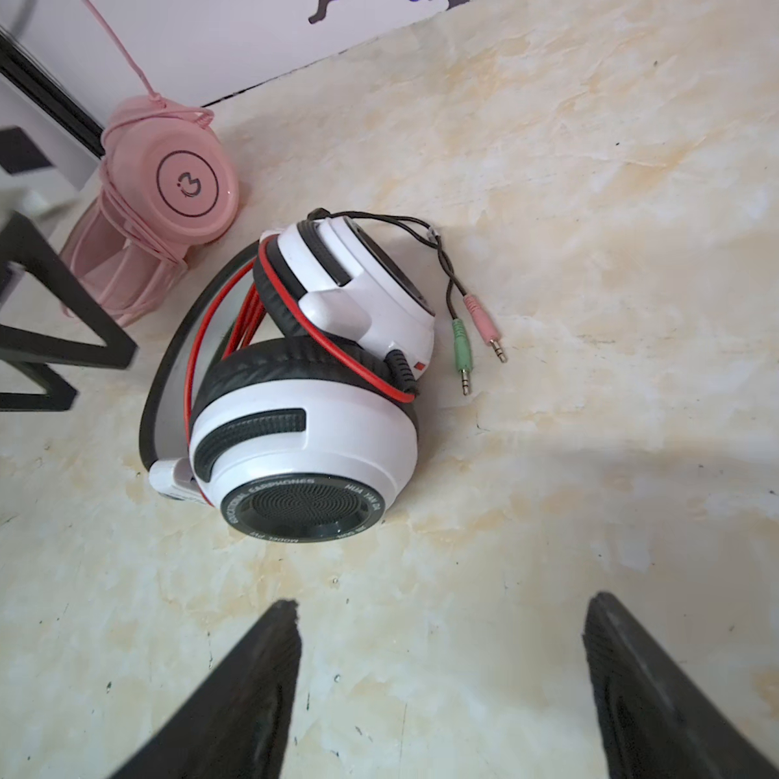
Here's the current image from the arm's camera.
Per the wrist feed, pointing the jaws at the pink headset needs a move up.
Measured left/right from the fingertips, the pink headset sits 23cm to the left.
Relative to my fingers, the green plug is on my right.
Relative to the camera, the pink headset sits at a depth of 38cm.
